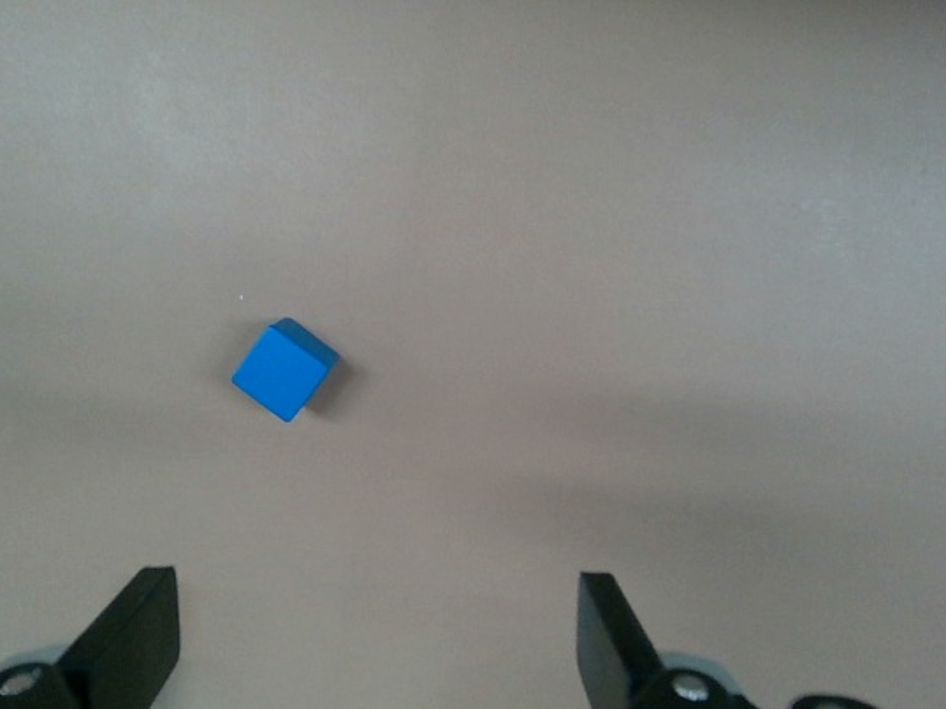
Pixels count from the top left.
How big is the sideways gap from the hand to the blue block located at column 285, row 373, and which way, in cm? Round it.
Left 8 cm

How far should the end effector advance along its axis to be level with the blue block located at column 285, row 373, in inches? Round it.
12 in

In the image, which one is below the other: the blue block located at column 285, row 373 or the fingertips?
The fingertips

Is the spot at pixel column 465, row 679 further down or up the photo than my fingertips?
Down

